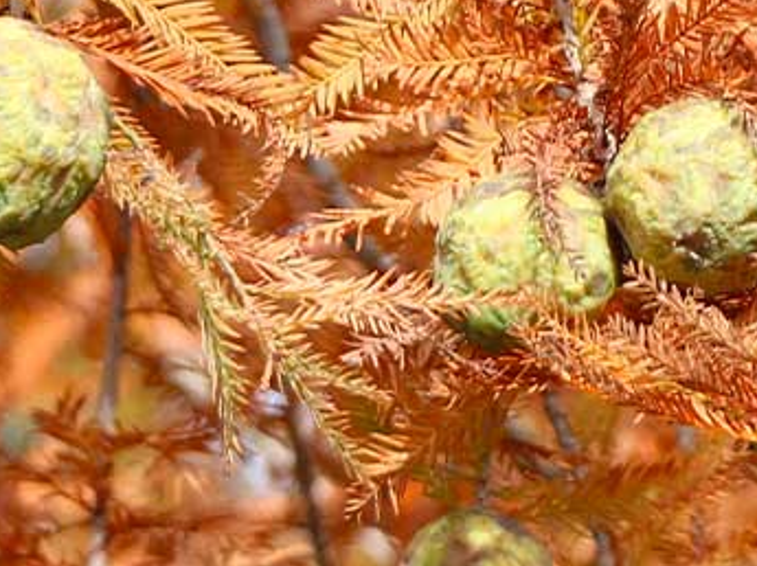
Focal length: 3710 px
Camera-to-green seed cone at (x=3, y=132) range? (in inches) Somewhere near 16.8in.
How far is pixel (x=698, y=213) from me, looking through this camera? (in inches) Around 16.7in.
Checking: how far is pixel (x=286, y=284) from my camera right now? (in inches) I'd estimate 17.4in.
